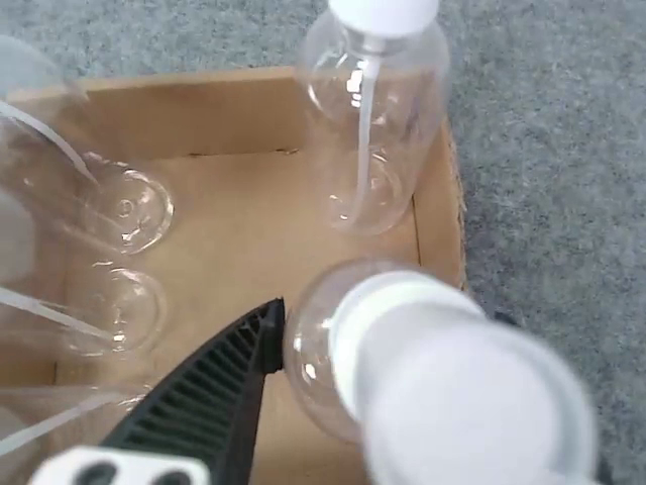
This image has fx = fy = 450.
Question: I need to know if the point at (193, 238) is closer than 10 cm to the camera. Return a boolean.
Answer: False

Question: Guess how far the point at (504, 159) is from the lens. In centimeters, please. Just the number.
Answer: 24.0

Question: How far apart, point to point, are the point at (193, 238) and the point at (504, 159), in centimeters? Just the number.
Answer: 16.4

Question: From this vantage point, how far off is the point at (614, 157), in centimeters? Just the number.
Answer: 24.1

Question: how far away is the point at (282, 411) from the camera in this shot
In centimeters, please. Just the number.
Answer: 19.9

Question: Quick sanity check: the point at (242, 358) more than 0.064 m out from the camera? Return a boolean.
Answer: True

